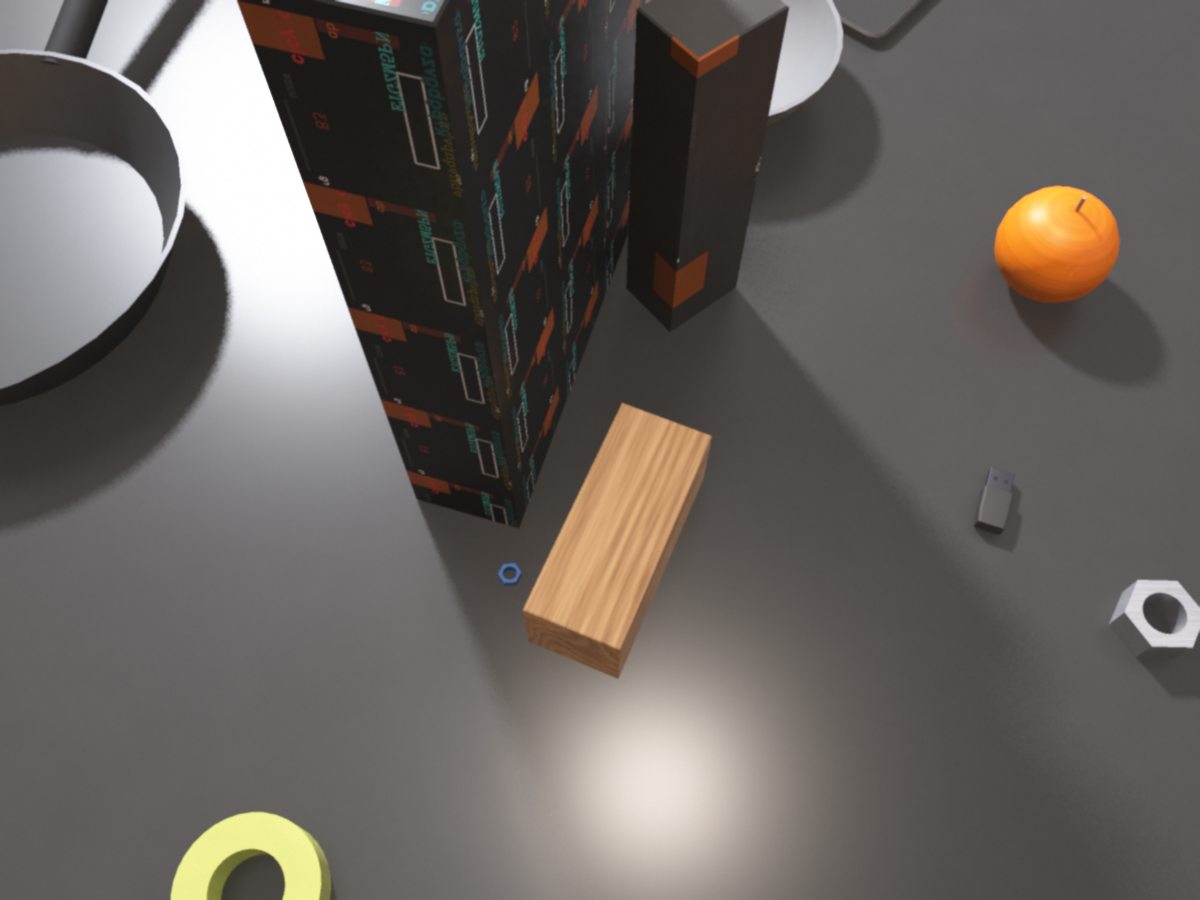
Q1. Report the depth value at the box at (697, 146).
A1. 46.6 cm.

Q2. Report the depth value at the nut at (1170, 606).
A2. 50.9 cm.

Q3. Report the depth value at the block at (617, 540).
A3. 48.4 cm.

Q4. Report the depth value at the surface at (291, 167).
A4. 64.4 cm.

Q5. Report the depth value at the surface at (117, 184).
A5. 63.3 cm.

